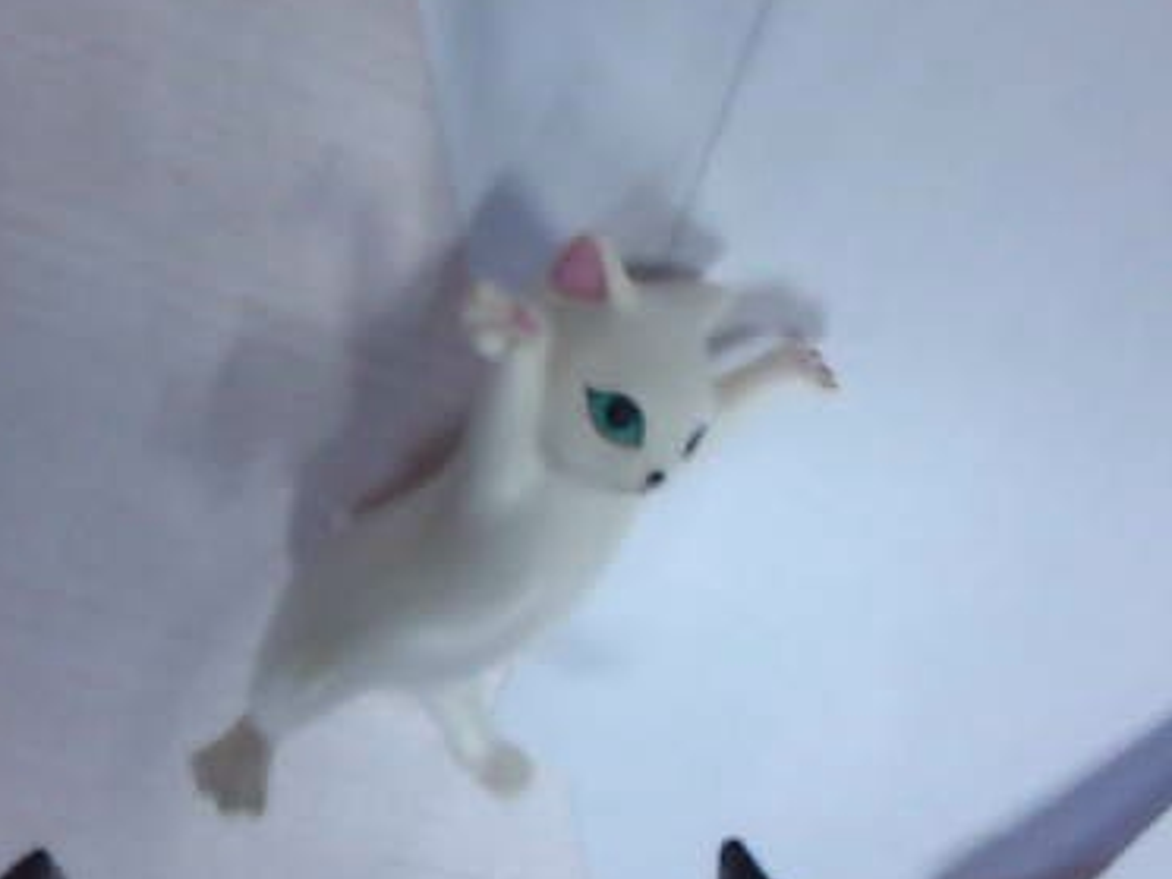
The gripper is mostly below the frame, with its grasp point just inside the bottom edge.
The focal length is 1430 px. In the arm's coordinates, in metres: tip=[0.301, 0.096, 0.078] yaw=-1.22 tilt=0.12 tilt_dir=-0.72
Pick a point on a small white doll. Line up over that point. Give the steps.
Small white doll: pixel (417, 603)
Spot straight below the gripper: (404, 582)
Gap right in the picture: about 0.002 m
Gap up in the picture: about -0.002 m
Picture right, in the arm's axes = (cos(yaw), sin(yaw)) = (cos(-1.22), sin(-1.22)) = (0.344, -0.939)
Picture up, in the arm's axes = (-sin(yaw), cos(yaw)) = (0.939, 0.344)
Move = gap right * picture right + gap up * picture up = 0.002 * (0.344, -0.939) + (-0.002) * (0.939, 0.344) = (-0.001, -0.003) m
Goal = tip + move = (0.301, 0.096) + (-0.001, -0.003) = (0.300, 0.093) m
Length of the move = sqrt((-0.001)^2 + (-0.003)^2) = 0.003 m
Lined up already (within 0.02 m)? 0.003 < 0.02, so yes
